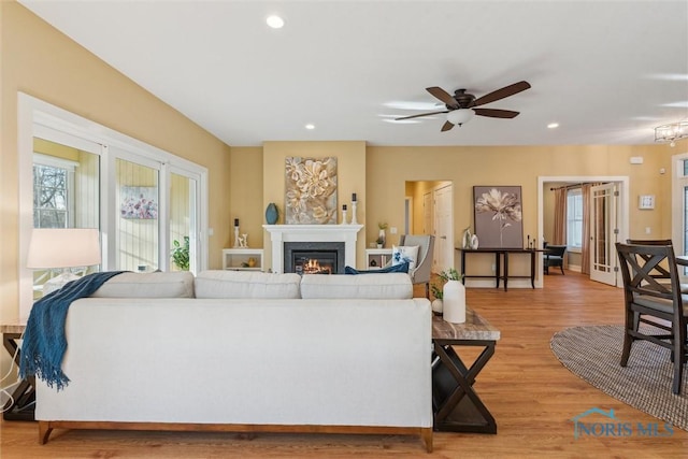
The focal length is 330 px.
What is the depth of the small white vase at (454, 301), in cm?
193.7
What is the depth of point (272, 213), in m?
5.613
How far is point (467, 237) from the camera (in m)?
6.047
